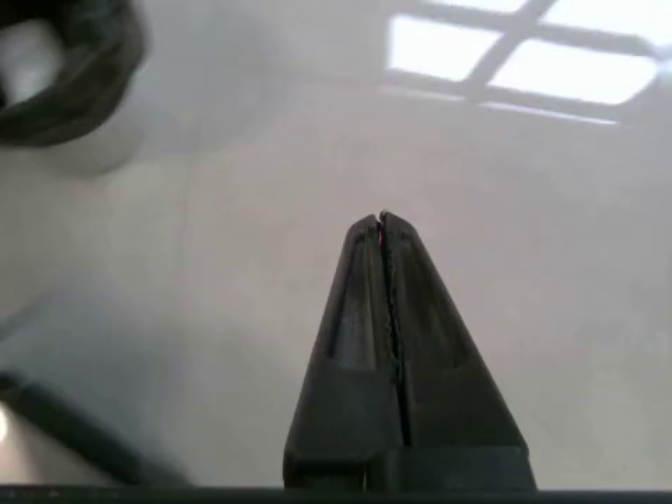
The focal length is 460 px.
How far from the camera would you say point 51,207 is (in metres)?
0.650

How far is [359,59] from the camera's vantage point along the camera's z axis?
2.376 ft

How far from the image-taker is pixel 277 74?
2.341 feet

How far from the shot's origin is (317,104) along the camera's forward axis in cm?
71.0

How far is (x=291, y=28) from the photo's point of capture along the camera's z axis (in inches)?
28.58

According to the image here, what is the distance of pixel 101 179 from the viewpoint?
2.157 ft

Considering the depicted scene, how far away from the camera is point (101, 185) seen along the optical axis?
0.656 m
